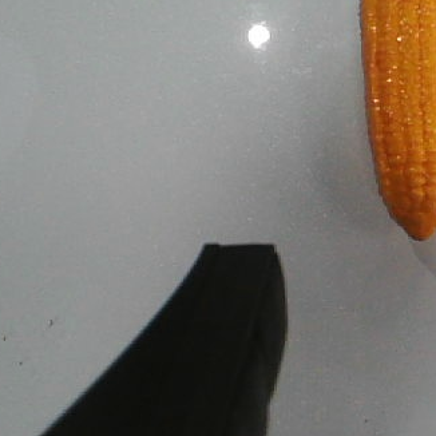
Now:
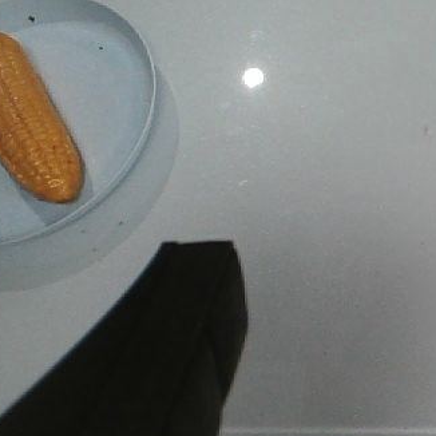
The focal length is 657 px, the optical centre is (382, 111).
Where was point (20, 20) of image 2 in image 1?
out of view
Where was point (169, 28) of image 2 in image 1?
[93, 52]
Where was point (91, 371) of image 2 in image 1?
on the gripper
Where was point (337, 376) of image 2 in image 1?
out of view
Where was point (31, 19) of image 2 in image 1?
out of view
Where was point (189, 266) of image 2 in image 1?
on the gripper
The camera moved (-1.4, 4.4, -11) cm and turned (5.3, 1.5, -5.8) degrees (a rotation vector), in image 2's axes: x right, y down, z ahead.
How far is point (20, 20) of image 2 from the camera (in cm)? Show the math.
Match in image 1: out of view, so can't triangulate
Estimated depth ~ 47.9 cm
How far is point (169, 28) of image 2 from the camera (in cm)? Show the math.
Match in image 1: (93, 52)
Lens distortion: small
Without the rotation = (93, 52) rotated by (-5.3, -1.5, 5.8) degrees = (79, 83)
Parallax in x = 79 - 169 = -90 px
Pixels from centre = 79 - 382 = -303 px
Depth = (focal length * move right - pixels from centre * move ahead) / parallax = (657 * (-1.4) - (-303) * (-11)) / (-90) = (-919.8 - 3333) / (-90) = -4252.8 / (-90) = 47.3 cm
